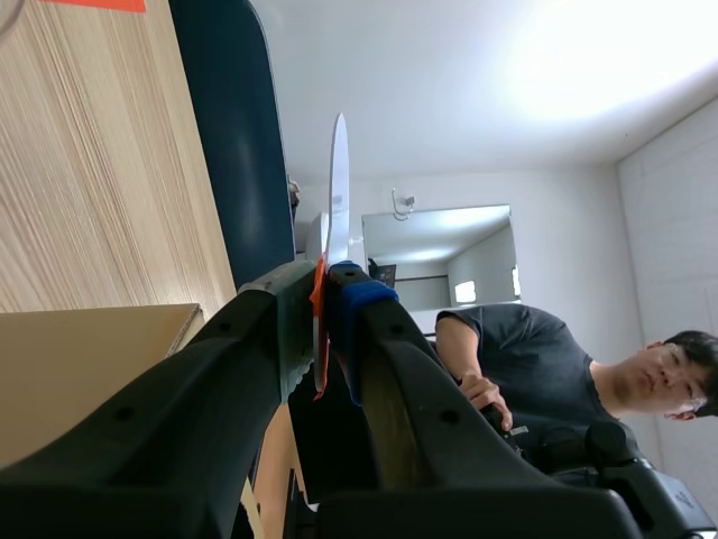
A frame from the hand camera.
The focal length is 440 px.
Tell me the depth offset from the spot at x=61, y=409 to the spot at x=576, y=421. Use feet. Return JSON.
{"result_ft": 3.1}
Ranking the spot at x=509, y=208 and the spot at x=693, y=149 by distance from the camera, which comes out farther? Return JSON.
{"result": "spot at x=509, y=208"}
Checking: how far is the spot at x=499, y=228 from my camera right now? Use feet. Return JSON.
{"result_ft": 10.0}
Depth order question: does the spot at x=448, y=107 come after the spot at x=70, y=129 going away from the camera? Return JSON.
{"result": true}
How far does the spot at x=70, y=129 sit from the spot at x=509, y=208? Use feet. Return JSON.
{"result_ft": 9.4}
